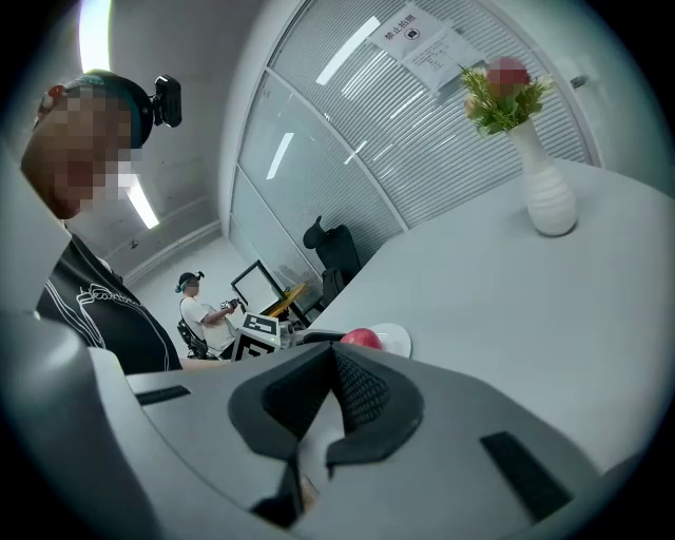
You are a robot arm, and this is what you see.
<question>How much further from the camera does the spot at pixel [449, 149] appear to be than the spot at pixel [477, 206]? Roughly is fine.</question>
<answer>0.08 metres</answer>
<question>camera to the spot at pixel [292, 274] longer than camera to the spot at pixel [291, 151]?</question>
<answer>yes</answer>
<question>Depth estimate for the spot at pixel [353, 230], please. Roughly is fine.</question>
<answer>1.18 metres</answer>
